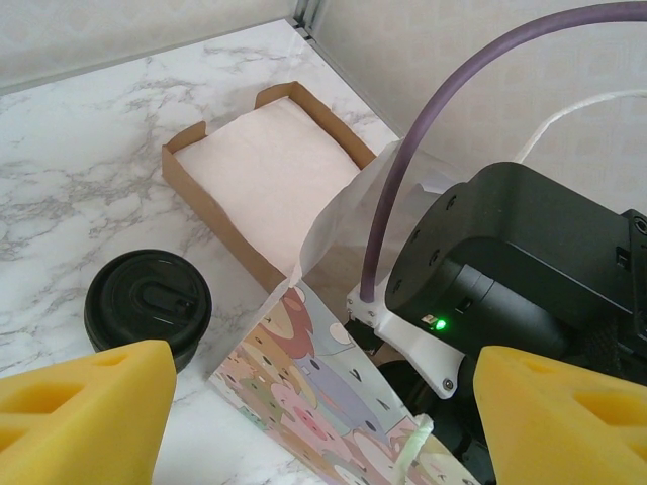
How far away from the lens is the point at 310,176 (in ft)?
1.60

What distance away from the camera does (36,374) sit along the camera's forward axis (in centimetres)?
7.3

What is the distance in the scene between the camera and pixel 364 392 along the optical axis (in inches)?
7.13

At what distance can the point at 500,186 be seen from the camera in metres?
0.13

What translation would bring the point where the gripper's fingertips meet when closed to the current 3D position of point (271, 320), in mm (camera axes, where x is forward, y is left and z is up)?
(99, 26, -10)

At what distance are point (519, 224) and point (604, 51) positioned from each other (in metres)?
0.48

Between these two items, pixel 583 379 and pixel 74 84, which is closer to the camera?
pixel 583 379

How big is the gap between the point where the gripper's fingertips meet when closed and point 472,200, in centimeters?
7.4

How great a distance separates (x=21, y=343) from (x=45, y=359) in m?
0.03

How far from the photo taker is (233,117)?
530 millimetres

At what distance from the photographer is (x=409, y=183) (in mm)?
227

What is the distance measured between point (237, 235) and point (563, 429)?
1.201 ft

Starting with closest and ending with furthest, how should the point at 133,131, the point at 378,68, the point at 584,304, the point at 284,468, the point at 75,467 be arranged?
the point at 75,467
the point at 584,304
the point at 284,468
the point at 133,131
the point at 378,68

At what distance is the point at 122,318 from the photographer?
27.0 cm

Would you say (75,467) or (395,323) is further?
(395,323)

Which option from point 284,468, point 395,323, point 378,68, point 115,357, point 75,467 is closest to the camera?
point 75,467

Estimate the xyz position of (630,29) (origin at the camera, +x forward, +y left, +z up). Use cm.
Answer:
(42.6, -33.4, 22.9)

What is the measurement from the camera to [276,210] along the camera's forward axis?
45.0 cm

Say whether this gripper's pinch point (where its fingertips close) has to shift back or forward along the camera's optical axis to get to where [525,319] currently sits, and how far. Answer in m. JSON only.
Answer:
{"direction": "forward", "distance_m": 0.034}

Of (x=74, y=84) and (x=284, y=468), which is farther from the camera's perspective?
(x=74, y=84)

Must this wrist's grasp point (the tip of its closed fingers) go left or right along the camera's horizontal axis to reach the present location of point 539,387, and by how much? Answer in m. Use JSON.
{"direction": "right", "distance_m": 0.038}

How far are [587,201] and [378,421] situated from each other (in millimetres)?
133

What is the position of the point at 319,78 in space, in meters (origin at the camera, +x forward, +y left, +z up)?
(0.624, 0.003, 0.257)

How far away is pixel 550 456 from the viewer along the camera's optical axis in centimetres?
6.5

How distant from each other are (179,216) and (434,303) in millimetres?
369

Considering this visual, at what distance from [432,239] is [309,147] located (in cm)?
38.5

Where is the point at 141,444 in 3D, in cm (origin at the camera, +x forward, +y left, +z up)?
(8.0, 3.7, -4.2)
